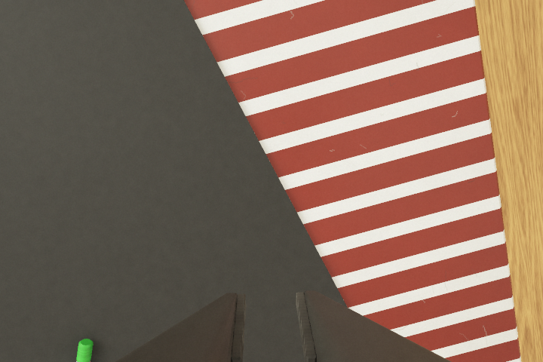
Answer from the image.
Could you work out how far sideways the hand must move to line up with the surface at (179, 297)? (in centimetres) Left by 5.0 cm
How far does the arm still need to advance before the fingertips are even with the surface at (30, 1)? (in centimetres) Approx. 10.3 cm
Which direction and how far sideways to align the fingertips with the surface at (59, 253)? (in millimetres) Left by 116 mm
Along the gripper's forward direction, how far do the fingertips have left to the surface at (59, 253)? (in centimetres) Approx. 10.3 cm
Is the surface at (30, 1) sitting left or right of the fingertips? Left
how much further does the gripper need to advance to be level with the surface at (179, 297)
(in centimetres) Approx. 10.6 cm
